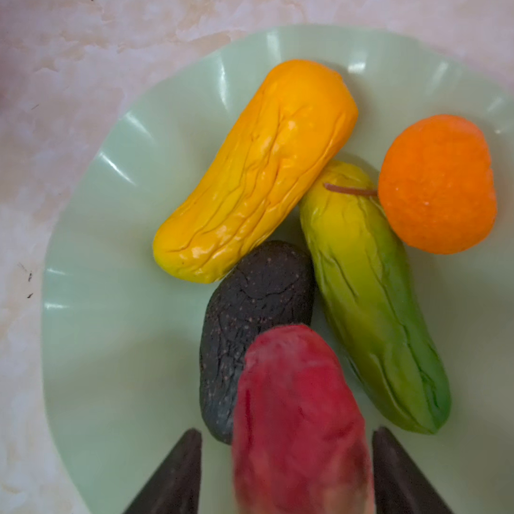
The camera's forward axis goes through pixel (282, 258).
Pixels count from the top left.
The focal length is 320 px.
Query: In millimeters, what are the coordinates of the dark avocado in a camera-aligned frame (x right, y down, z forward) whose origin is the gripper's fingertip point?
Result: (-14, -33, 46)
